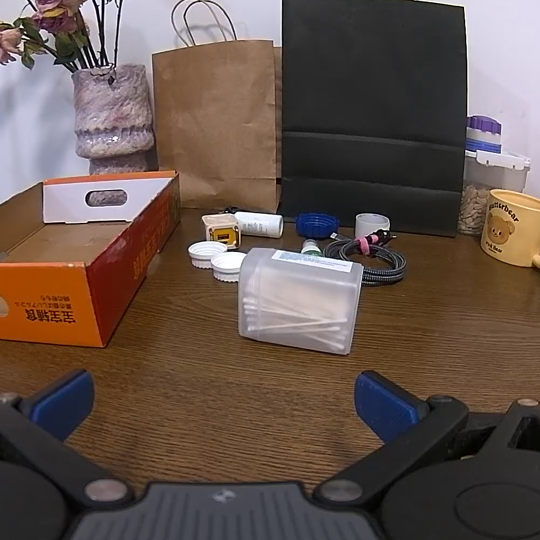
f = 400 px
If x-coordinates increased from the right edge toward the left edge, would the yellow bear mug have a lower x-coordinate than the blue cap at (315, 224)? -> yes
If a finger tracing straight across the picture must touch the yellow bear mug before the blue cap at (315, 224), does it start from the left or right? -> right
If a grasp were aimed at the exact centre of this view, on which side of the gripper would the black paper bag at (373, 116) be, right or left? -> right
